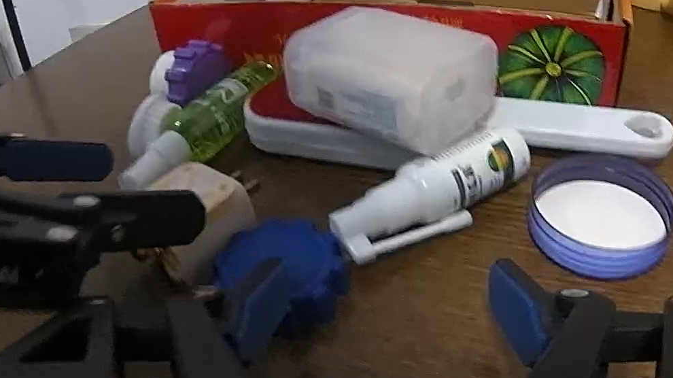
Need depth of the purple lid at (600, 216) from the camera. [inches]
8.3 inches.

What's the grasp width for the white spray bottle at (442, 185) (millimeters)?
34 millimeters.

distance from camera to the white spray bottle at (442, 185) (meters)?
0.212 meters.

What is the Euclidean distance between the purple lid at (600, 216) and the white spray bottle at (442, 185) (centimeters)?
7.3 centimeters.

